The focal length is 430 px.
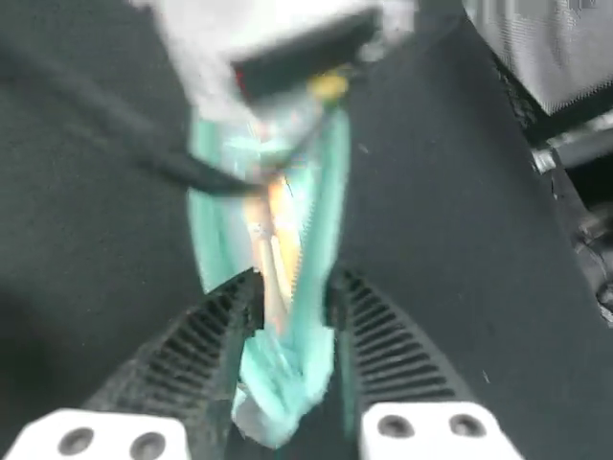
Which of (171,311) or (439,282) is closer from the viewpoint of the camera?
(171,311)

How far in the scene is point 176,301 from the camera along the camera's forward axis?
0.931ft

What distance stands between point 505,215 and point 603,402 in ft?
0.65

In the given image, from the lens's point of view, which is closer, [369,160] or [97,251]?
[97,251]

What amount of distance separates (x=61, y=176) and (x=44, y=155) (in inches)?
0.68

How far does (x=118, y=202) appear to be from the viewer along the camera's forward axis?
0.949 feet

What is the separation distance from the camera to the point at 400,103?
410 millimetres

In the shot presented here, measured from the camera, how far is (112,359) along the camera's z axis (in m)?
0.26

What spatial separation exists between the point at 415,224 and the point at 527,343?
149 millimetres

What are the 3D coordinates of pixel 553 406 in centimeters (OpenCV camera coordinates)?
(22.3, 16.2, 38.4)

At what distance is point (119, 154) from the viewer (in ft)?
0.98

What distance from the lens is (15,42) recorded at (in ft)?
0.95

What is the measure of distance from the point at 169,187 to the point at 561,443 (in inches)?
15.48

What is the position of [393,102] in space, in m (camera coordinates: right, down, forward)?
(0.086, -0.113, 0.407)

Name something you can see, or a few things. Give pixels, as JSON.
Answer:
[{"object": "pouch", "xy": [330, 192]}]

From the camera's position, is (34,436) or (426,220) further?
(426,220)

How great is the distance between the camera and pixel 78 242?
27.4cm

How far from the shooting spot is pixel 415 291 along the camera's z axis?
0.36m
